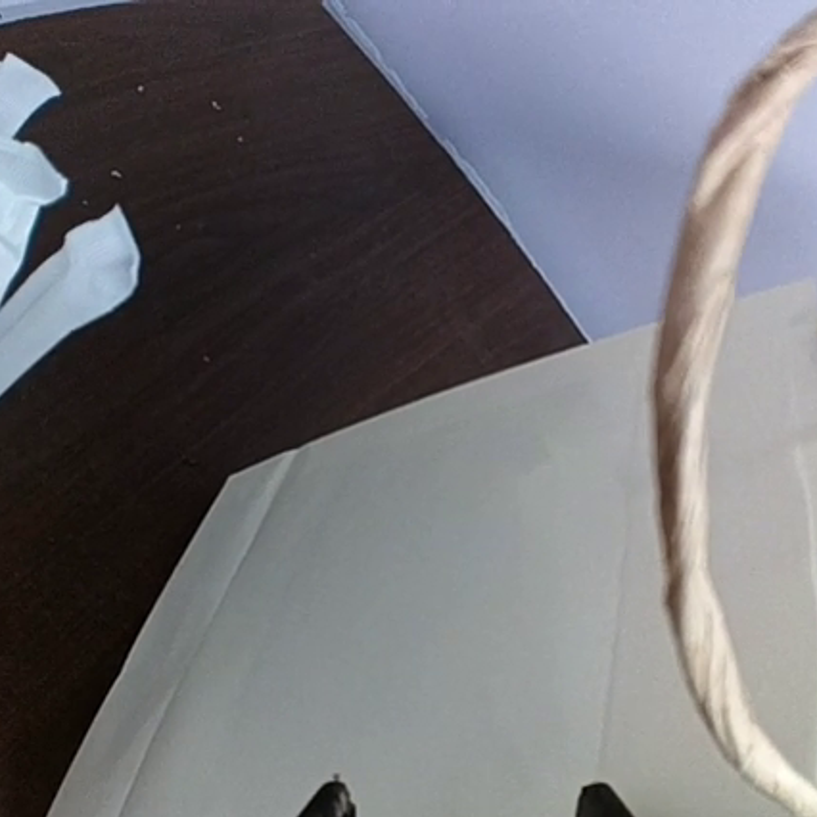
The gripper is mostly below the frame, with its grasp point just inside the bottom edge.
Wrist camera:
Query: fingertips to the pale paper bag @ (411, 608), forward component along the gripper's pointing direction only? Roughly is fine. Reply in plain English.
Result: For the fingertips to be even with the pale paper bag @ (411, 608), the arm must advance 8 centimetres.
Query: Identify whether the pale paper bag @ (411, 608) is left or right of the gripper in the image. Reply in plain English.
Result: Horizontally, the pale paper bag @ (411, 608) is offset from the gripper to the left.
